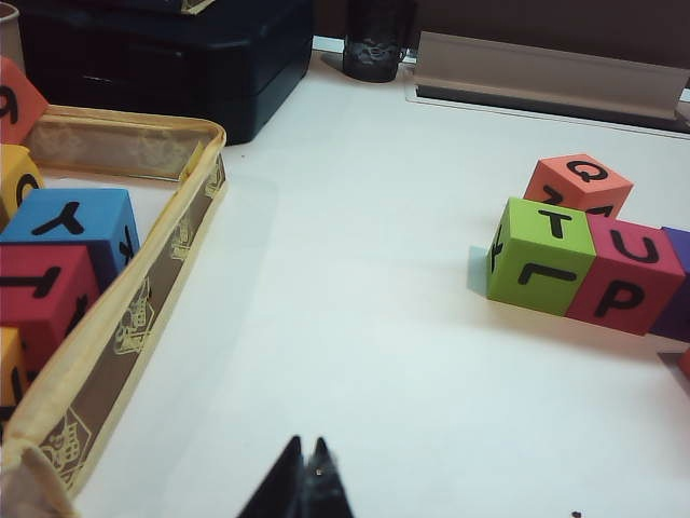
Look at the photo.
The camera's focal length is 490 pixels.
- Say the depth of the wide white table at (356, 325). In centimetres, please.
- About 28.7 centimetres.
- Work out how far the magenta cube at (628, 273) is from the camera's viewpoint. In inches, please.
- About 11.3 inches.
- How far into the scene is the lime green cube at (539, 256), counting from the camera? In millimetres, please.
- About 293 millimetres.
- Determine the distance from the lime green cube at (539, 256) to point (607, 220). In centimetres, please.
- About 6.3 centimetres.
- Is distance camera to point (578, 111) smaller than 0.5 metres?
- Nope.
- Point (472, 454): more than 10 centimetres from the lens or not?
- Yep.
